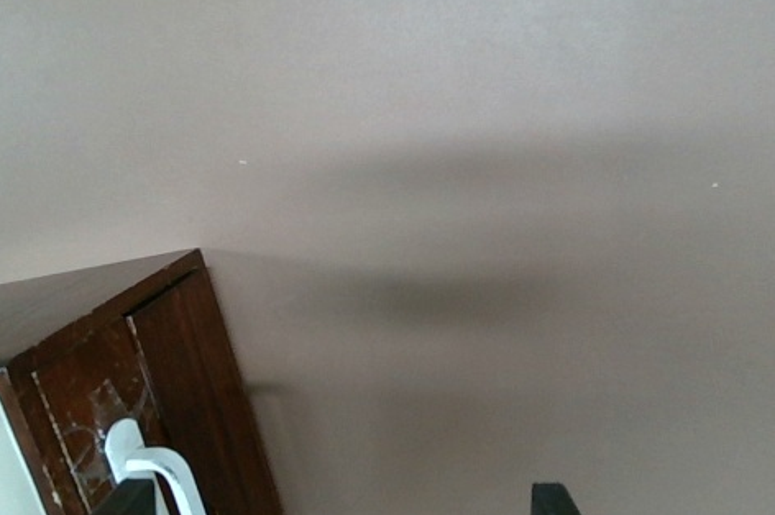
Operator: Along the viewing direction, how far away is the long white bar handle at (130, 460) (inches)?
Robot: ~14.6 inches.
Operator: gripper to the long white bar handle at (130, 460): go left or go right?
Robot: Left.
